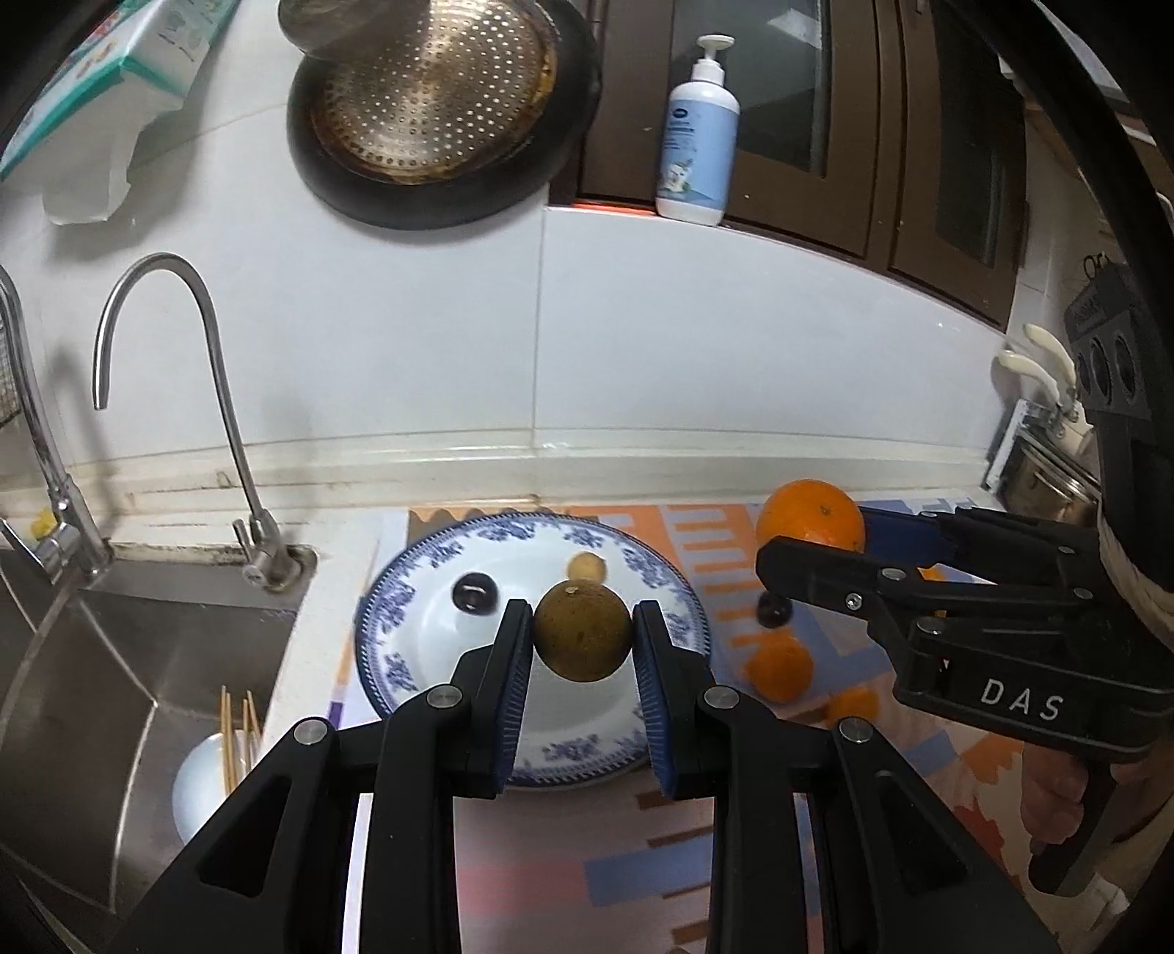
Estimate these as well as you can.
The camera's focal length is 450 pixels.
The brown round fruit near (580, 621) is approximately 26 mm in width.
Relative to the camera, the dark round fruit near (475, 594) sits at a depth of 270 mm.
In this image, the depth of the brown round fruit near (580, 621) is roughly 112 mm.
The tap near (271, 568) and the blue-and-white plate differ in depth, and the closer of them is the blue-and-white plate.
